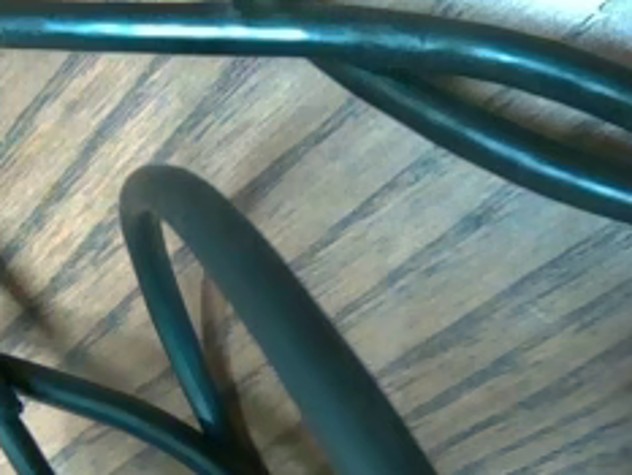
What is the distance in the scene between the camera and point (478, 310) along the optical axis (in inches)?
3.87

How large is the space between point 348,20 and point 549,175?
0.082ft

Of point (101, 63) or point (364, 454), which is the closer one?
point (364, 454)

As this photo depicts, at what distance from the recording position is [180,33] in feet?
0.320

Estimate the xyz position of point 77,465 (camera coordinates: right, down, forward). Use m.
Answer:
(-0.037, 0.035, 0.132)

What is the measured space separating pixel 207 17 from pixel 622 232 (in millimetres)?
48

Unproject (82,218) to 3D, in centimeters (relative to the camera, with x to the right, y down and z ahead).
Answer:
(-3.2, -0.3, 11.9)

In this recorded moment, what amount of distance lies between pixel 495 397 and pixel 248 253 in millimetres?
45

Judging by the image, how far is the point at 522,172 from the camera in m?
0.090

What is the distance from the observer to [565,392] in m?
0.096

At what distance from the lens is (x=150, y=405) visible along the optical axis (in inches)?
4.66

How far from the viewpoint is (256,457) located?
0.116m

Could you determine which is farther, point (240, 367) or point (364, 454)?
point (240, 367)

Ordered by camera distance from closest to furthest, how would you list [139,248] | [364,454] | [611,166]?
[364,454] → [611,166] → [139,248]

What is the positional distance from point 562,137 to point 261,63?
0.034 meters

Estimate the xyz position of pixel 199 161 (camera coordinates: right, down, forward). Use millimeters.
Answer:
(-15, -9, 109)

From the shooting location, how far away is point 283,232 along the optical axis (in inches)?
4.19

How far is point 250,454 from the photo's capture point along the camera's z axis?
0.116 meters

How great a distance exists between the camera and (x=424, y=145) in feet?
0.316

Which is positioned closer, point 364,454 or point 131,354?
point 364,454

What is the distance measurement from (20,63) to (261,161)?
0.038 metres

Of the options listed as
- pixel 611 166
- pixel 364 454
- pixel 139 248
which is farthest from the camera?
pixel 139 248
